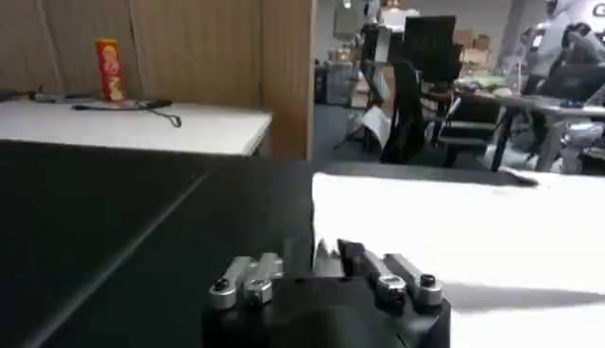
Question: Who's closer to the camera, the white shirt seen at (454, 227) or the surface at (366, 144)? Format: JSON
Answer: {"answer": "white shirt seen at (454, 227)"}

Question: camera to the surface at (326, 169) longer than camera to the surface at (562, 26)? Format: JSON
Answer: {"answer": false}

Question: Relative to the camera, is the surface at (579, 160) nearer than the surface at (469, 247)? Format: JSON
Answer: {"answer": false}

